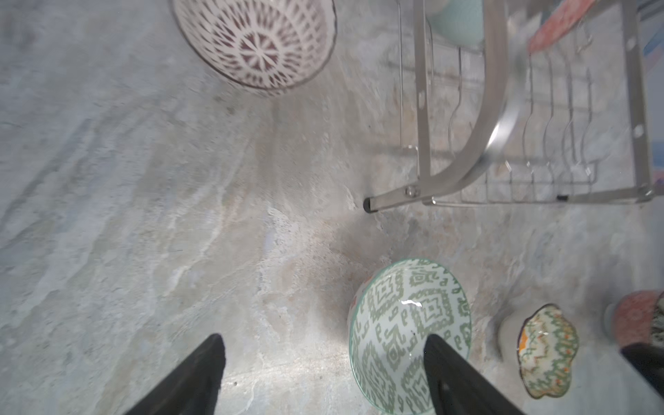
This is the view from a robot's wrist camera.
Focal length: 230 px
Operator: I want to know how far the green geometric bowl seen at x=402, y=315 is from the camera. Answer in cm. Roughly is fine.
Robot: ~24 centimeters.
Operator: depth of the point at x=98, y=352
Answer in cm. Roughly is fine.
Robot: ~17 centimeters.
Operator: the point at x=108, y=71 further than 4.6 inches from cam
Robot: Yep.
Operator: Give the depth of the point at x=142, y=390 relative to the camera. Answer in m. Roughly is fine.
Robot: ~0.18 meters.
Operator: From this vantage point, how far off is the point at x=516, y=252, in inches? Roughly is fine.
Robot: ~12 inches.
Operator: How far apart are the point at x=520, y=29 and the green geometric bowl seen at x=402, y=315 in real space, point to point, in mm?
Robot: ~227 millimeters.
